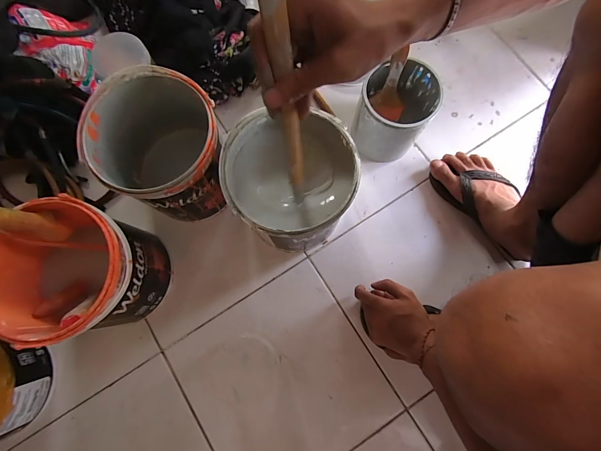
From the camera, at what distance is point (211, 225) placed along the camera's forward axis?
1.832 ft

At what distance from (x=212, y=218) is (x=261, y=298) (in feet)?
0.563

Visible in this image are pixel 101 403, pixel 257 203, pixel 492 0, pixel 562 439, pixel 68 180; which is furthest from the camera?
pixel 68 180

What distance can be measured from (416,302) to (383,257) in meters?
0.108

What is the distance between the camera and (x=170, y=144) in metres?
0.568

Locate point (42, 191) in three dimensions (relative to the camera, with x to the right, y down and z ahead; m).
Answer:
(-0.499, -0.066, 0.583)

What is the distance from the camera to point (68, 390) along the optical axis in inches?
19.70

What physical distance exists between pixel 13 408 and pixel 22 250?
22.3 centimetres

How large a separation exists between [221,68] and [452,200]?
50.5 cm

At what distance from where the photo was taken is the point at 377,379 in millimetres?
510

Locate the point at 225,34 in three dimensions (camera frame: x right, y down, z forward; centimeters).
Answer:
(-14.9, -37.8, 59.8)

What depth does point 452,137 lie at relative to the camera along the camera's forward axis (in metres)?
0.595

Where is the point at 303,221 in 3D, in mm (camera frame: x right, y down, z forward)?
(4, -5, 421)

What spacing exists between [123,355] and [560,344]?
1.961 feet

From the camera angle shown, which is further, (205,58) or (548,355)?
(205,58)

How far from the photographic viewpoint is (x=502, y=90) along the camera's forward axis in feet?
1.982

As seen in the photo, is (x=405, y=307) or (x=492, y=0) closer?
(x=492, y=0)

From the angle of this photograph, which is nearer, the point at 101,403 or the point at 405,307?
the point at 405,307

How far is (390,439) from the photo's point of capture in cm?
50.0

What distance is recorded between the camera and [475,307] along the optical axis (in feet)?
0.518

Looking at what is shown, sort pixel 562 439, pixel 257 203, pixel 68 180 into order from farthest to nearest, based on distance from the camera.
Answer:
pixel 68 180 > pixel 257 203 > pixel 562 439

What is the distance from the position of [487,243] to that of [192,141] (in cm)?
58.1

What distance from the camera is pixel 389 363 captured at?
508 millimetres
